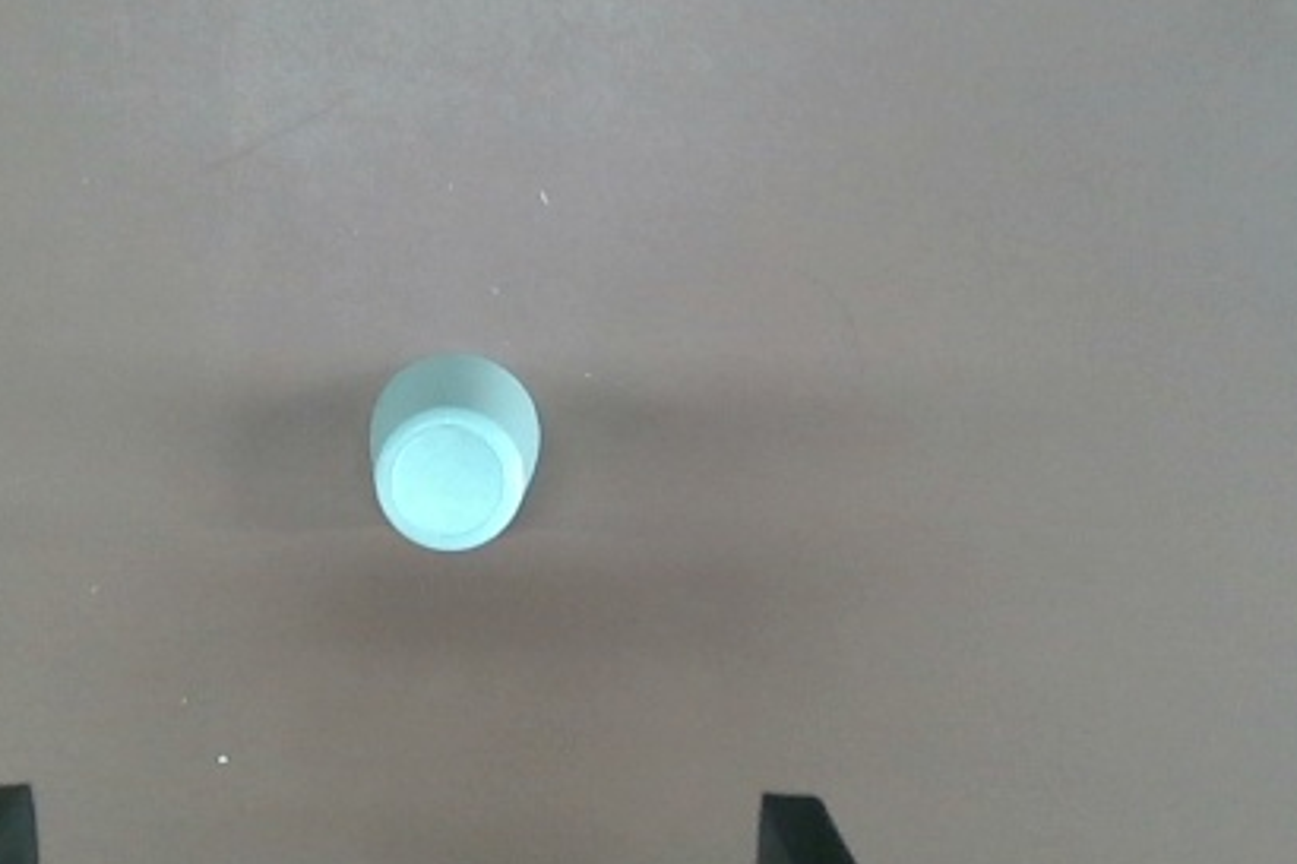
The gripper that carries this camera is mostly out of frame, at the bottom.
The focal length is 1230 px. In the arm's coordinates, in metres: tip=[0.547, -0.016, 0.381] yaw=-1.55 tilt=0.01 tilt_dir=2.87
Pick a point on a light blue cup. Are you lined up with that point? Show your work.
Light blue cup: at (453, 419)
Where the gripper would land: (458, 434)
Offset right in the picture ≈ -0.001 m
Offset up in the picture ≈ 0.006 m
Picture right, in the arm's axes = (cos(yaw), sin(yaw)) = (cos(-1.55), sin(-1.55)) = (0.021, -1.000)
Picture up, in the arm's axes = (-sin(yaw), cos(yaw)) = (1.000, 0.021)
Move = offset right × picture right + offset up × picture up = -0.001 × (0.021, -1.000) + 0.006 × (1.000, 0.021) = (0.006, 0.001) m
New position = tip + move = (0.547, -0.016) + (0.006, 0.001) = (0.553, -0.015) m
Distance to move = √(0.006² + 0.001²) = 0.006 m
Lined up (within 0.02 m)? 0.006 < 0.02, so yes
